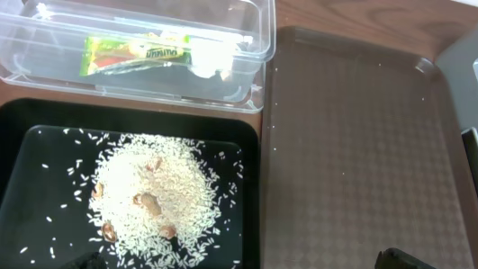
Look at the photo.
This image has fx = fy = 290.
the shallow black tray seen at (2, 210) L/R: left
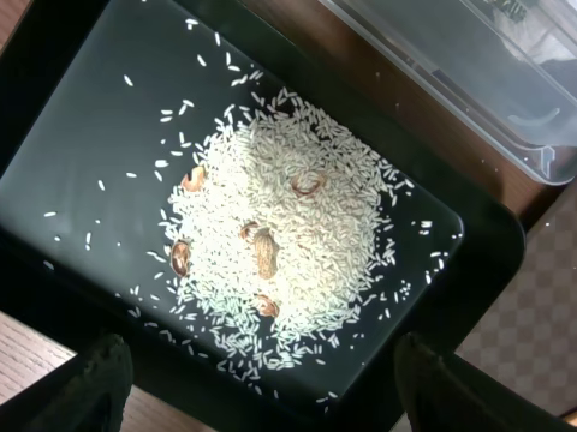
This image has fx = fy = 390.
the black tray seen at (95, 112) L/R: left
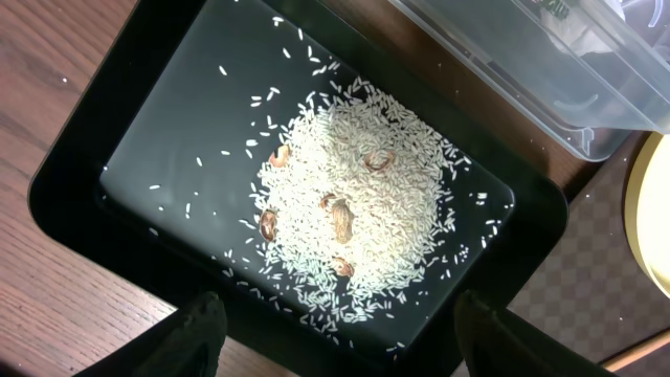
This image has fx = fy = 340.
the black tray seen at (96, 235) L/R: left
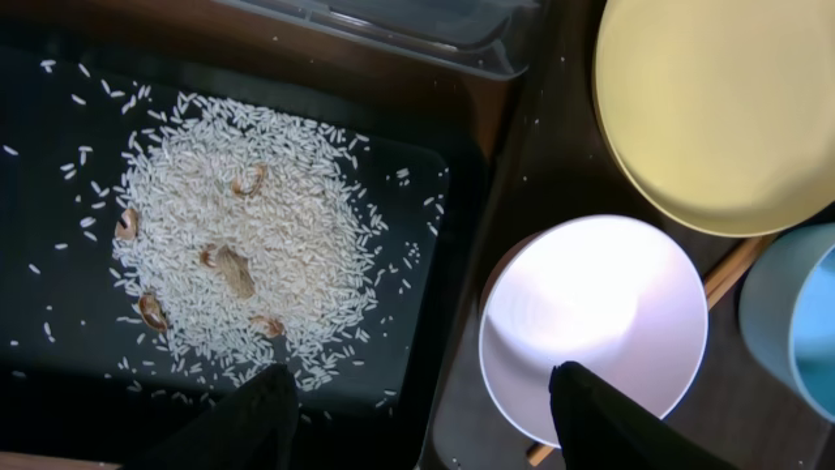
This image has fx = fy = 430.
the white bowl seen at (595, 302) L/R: right
